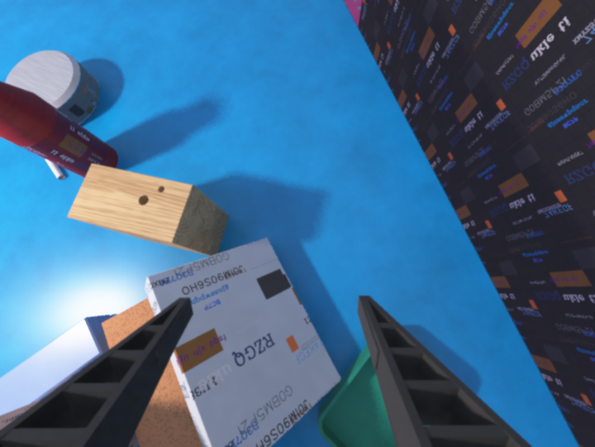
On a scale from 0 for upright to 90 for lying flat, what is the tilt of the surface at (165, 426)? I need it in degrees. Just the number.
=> 90
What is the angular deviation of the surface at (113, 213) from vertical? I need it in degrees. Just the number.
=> 90
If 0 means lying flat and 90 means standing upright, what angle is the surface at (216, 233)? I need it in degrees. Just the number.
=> 90
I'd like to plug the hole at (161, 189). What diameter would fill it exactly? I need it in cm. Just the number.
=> 0.5
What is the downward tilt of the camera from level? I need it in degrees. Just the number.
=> 75
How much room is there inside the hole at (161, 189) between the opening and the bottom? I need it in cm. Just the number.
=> 0.3
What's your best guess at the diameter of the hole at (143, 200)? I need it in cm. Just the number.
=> 0.7
